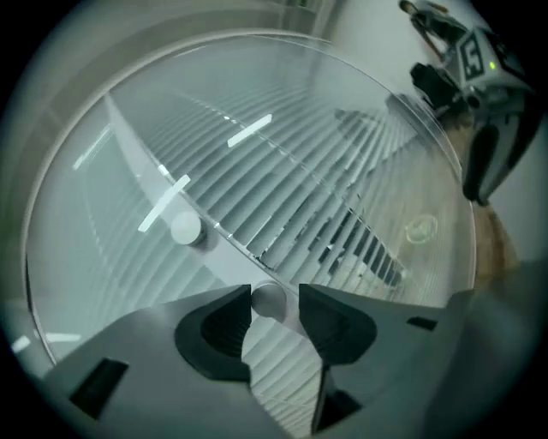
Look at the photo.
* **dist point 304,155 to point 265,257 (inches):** 6.7
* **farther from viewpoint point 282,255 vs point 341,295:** point 282,255
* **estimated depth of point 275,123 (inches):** 8.3
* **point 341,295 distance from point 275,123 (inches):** 10.8
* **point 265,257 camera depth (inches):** 6.0
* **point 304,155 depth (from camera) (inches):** 7.8
